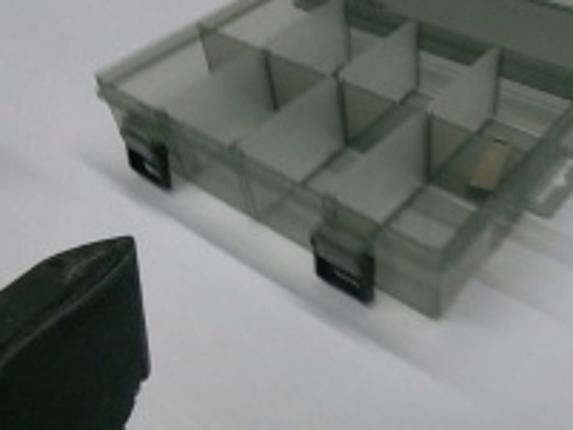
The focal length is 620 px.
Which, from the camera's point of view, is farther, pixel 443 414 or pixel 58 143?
pixel 58 143

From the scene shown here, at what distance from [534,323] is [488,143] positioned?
0.073 meters

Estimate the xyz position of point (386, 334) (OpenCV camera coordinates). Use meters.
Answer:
(0.038, 0.045, 0.229)

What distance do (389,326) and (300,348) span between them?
0.034m

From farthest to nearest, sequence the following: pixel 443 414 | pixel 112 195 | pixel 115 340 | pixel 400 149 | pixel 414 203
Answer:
pixel 112 195 > pixel 414 203 > pixel 400 149 > pixel 443 414 > pixel 115 340

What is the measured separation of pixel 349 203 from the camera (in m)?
0.240

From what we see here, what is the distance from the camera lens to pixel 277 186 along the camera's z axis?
0.807 ft

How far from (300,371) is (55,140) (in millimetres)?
199

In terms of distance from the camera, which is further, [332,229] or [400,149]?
[400,149]

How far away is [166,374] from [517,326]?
0.426 ft

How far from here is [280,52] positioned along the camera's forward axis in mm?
321

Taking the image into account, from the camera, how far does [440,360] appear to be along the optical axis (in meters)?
0.218

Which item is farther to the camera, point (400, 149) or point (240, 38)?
point (240, 38)

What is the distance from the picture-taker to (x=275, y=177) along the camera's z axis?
0.797 feet

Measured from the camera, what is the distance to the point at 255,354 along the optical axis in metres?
0.233

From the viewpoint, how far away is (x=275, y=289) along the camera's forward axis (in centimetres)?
25.4

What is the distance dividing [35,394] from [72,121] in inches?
12.42

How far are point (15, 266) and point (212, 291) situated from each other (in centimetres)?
8.9

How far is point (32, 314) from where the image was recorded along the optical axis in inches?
2.73

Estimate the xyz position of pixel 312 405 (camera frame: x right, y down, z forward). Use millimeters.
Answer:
(9, 66, 214)

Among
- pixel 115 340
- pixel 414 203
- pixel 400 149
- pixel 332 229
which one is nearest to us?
pixel 115 340

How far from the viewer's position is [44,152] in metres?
0.342

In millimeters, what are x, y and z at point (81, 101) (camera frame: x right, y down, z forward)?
(-113, -65, 374)
